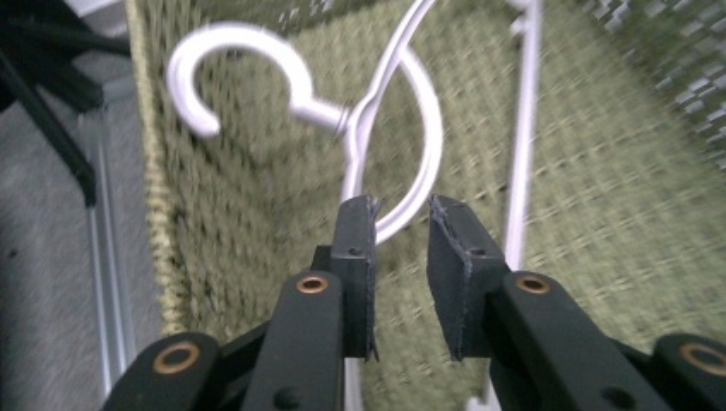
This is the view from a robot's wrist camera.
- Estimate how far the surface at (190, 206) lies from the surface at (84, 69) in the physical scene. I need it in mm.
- 1374 mm
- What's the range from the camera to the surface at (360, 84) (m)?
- 0.258 m
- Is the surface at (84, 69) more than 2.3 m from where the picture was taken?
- no
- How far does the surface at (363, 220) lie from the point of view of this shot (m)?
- 0.094 m
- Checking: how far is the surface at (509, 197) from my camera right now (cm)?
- 21.4 cm
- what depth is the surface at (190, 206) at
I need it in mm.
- 128 mm
